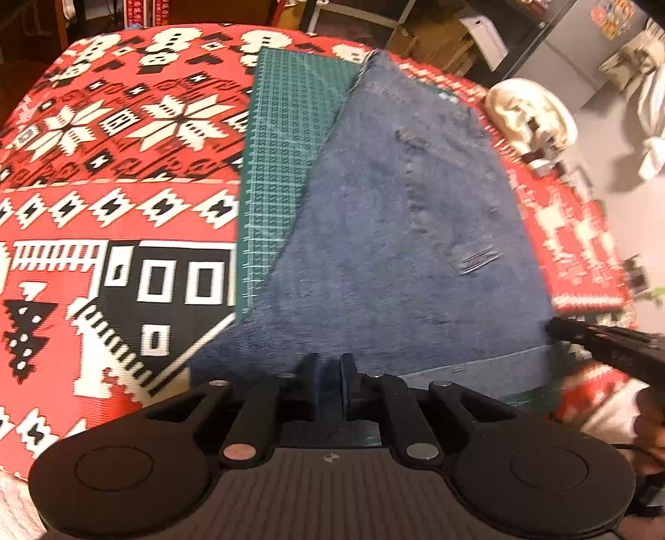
1. Quick one: depth of the green cutting mat at (278, 145)?
(A) 12.6 cm
(B) 24.2 cm
(C) 46.5 cm
(D) 6.6 cm
B
2. Quick one: depth of pixel (335, 423)?
(A) 29.6 cm
(B) 16.1 cm
B
3. Quick one: depth of pixel (440, 211)?
(A) 24.5 cm
(B) 13.2 cm
A
4. Quick one: depth of pixel (254, 349)?
(A) 17.0 cm
(B) 31.7 cm
A
5. Quick one: depth of pixel (404, 422)?
(A) 7.1 cm
(B) 3.8 cm
A
6. Quick one: depth of pixel (427, 443)?
(A) 6.1 cm
(B) 3.7 cm
A
